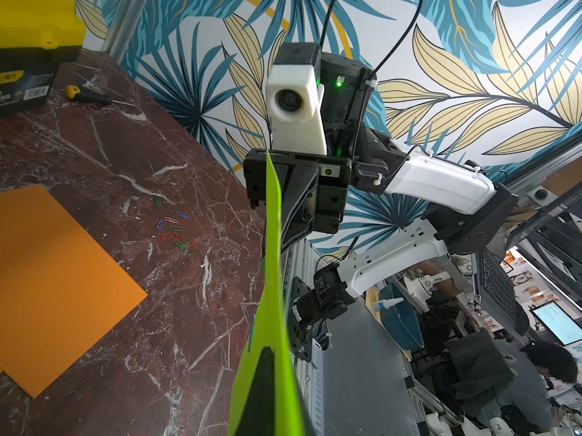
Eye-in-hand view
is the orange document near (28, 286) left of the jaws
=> yes
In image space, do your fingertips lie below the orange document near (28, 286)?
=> yes
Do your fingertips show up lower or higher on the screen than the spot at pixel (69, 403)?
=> higher
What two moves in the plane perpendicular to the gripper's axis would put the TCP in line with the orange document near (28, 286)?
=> 27.7 cm to the left, 10.2 cm down
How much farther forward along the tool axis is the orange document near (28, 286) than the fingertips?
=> about 15.0 cm
